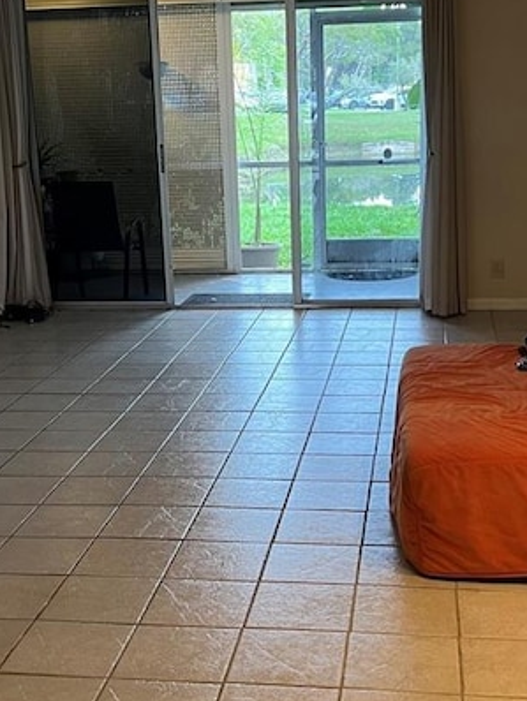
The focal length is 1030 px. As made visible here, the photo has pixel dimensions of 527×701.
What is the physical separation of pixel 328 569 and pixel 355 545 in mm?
181

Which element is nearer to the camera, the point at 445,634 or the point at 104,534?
the point at 445,634

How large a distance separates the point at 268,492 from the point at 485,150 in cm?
344

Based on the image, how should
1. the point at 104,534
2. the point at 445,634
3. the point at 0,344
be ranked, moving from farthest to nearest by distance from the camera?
the point at 0,344
the point at 104,534
the point at 445,634

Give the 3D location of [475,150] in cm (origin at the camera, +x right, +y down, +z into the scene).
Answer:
(129, -122, 628)

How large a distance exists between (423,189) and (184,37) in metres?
2.36

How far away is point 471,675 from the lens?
8.06 ft

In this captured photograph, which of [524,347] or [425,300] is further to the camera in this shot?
[425,300]

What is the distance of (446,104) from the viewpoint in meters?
6.06

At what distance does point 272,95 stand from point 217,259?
4.37 ft

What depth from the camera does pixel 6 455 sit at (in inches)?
162

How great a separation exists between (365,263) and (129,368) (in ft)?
6.57

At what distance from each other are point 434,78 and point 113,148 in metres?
2.10

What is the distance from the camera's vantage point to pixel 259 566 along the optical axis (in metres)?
3.06

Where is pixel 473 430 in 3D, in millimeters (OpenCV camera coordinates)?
(616, 236, 3022)

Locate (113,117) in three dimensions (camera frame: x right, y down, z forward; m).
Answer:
(-0.96, -1.50, 6.66)

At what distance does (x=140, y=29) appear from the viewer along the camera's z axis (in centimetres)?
653

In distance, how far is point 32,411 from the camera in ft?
15.4

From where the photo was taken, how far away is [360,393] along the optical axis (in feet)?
15.5

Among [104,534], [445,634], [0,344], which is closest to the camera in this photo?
[445,634]

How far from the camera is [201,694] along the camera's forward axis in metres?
2.43

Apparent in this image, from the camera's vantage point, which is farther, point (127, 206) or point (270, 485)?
point (127, 206)

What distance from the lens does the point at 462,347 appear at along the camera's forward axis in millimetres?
4079
